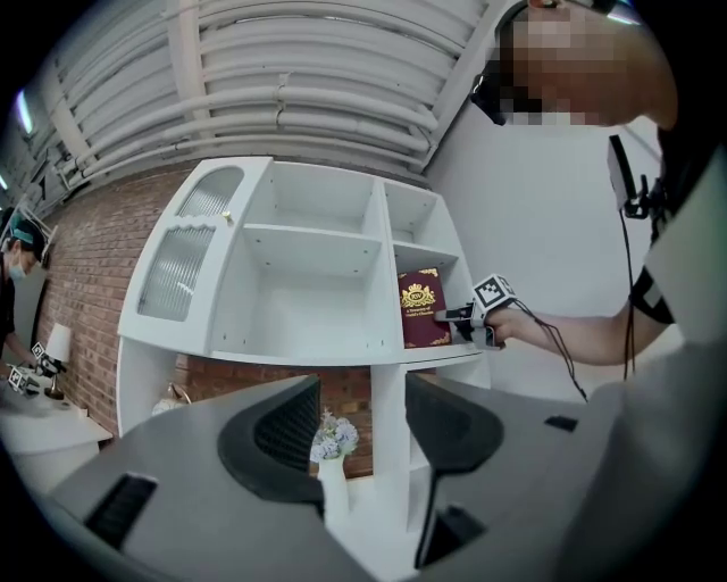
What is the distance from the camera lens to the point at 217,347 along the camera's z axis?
297 mm

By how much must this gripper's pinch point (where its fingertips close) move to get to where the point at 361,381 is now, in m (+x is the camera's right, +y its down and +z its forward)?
(-0.015, 0.292, 0.499)

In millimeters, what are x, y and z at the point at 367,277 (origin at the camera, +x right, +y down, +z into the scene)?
(14, -46, 603)

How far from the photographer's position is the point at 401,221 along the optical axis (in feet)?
2.627

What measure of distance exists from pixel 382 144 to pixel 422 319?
4.085 feet

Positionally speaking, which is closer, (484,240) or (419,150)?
(484,240)

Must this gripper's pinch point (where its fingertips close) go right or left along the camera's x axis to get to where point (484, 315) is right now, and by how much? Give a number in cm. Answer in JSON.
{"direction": "right", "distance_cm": 24.8}

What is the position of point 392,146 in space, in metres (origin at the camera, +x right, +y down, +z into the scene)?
(0.207, -1.041, 1.006)

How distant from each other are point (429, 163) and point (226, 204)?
5.254 feet

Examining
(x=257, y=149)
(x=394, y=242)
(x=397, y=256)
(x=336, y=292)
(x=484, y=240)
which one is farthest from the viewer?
(x=257, y=149)

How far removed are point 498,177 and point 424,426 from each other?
1.173 metres

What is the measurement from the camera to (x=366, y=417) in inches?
22.07

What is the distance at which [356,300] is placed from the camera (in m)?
0.652

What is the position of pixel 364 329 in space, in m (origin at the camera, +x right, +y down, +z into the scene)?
(0.002, 0.138, 0.610)

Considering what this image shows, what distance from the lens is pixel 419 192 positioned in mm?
647

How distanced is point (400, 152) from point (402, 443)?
5.152 ft

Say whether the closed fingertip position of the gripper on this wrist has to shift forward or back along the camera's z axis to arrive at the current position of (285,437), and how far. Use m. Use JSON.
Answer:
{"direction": "back", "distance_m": 0.054}

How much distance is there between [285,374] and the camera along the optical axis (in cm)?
55.0

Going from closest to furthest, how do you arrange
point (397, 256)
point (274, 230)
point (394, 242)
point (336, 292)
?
point (274, 230) → point (394, 242) → point (397, 256) → point (336, 292)

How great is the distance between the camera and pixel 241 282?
41.9 cm

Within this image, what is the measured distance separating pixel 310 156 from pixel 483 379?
62.88 inches

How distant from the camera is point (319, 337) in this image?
1.870 ft

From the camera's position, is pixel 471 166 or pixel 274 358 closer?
pixel 274 358

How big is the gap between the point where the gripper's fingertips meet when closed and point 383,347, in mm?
333

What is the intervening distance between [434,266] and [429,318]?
0.786 feet

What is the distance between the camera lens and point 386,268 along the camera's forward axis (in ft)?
1.477

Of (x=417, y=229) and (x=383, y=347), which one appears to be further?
(x=417, y=229)
